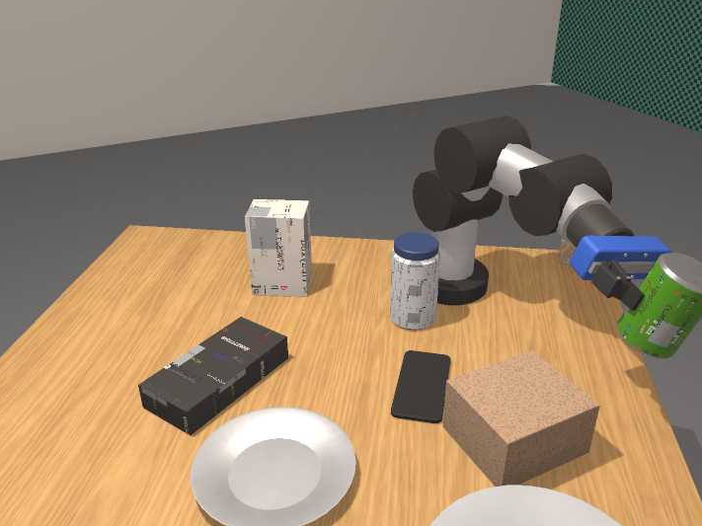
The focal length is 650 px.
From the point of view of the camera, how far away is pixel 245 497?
2.454 feet

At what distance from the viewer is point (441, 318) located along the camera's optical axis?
106.4cm

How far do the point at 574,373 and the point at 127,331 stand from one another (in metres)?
0.68

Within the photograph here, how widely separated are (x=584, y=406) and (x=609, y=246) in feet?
0.65

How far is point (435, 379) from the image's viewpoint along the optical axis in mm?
918

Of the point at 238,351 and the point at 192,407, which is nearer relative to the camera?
the point at 192,407

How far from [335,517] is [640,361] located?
52.1cm

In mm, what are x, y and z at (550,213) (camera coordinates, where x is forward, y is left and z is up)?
(896, -275, 68)

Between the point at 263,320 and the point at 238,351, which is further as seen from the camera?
the point at 263,320

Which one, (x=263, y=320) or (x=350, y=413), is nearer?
(x=350, y=413)

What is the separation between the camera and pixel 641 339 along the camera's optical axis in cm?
76.7

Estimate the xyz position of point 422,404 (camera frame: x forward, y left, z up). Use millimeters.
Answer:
(874, -95, -189)

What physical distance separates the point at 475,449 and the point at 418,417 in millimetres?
96

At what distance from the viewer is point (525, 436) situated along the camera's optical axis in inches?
28.57

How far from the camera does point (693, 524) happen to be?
714 millimetres

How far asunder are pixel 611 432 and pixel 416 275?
0.34 m

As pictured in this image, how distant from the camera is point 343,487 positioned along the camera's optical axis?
0.74m

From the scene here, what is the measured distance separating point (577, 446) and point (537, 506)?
104mm

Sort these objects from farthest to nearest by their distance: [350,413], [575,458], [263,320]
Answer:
[263,320], [350,413], [575,458]

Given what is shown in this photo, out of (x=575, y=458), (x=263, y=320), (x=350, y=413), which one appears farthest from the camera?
(x=263, y=320)

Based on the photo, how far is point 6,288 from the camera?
250.9cm

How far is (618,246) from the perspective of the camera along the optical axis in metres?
0.81

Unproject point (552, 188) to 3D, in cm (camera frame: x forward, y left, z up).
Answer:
(88.1, -27.3, 10.0)
